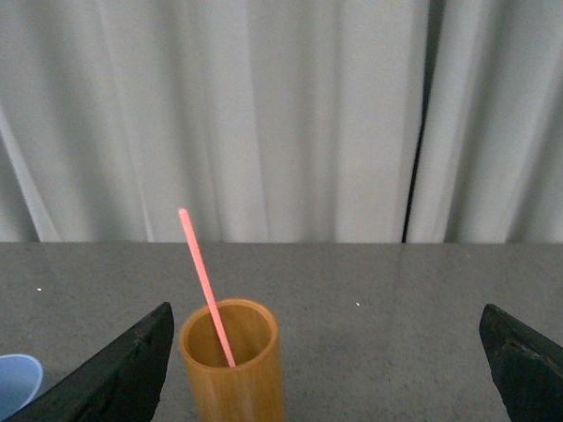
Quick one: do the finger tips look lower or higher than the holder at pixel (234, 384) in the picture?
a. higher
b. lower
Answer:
a
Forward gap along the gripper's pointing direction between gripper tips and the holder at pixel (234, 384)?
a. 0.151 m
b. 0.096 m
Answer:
b
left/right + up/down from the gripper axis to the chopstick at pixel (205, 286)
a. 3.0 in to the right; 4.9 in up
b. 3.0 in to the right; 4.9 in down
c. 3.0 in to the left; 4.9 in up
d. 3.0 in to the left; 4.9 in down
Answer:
d
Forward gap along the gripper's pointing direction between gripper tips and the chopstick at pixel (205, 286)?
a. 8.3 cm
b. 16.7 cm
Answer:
b
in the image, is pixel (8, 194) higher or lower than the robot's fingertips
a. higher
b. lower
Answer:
a
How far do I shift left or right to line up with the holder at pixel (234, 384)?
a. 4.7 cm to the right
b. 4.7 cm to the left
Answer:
b
